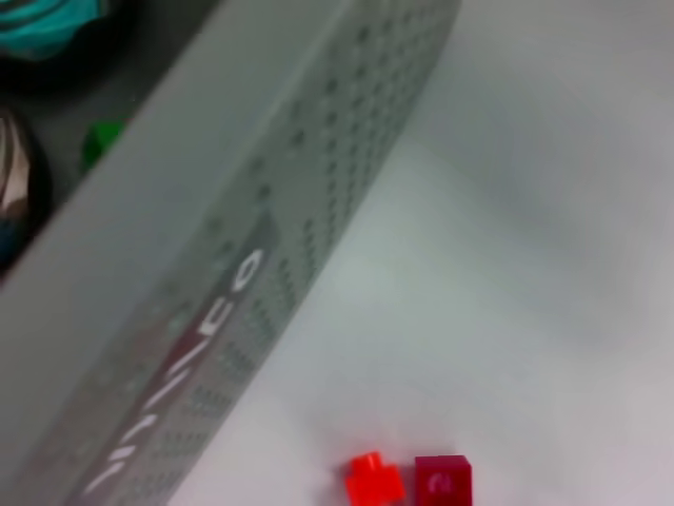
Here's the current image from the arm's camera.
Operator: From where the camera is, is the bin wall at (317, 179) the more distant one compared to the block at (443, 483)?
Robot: No.
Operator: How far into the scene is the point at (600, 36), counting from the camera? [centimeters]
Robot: Roughly 23.2cm.
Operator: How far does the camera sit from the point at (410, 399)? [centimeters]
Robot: Roughly 20.2cm.
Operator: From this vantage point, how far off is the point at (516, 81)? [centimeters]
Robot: Roughly 22.7cm.
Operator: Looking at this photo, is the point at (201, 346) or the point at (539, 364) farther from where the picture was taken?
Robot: The point at (539, 364).
